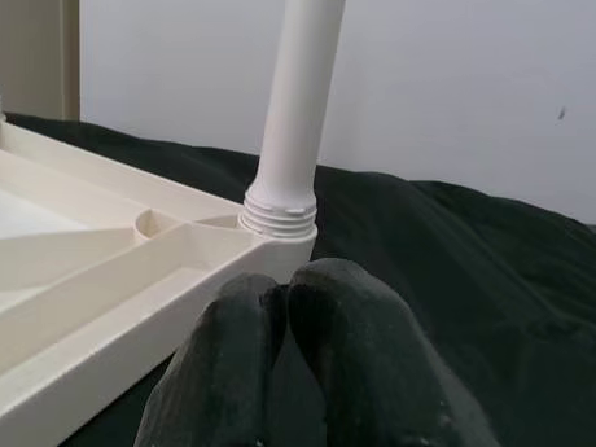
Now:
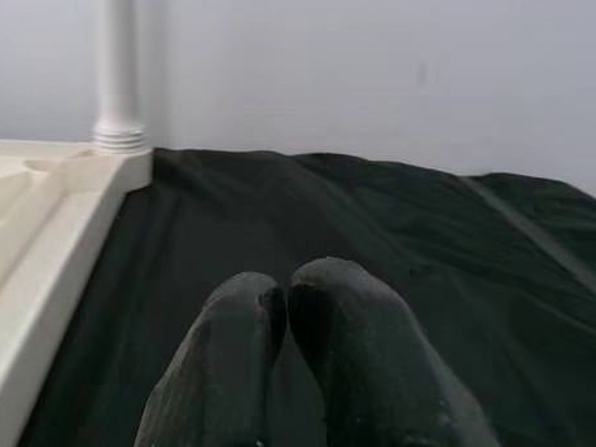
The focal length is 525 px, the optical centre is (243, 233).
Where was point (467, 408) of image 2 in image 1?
on the gripper
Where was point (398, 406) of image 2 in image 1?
on the gripper
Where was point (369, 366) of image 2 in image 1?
on the gripper
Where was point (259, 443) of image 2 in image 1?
on the gripper
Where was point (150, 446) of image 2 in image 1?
on the gripper
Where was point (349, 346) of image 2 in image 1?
on the gripper
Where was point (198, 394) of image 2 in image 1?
on the gripper
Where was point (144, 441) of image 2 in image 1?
on the gripper
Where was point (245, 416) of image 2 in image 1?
on the gripper
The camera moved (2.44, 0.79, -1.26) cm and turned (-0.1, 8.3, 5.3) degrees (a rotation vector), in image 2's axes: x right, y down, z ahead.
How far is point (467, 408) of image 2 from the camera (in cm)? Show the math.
Same point in image 1: it moves with the camera, so can't triangulate
Estimated depth ≈ 6.1 cm
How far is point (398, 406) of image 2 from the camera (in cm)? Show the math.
Same point in image 1: it moves with the camera, so can't triangulate
Estimated depth ≈ 6.0 cm
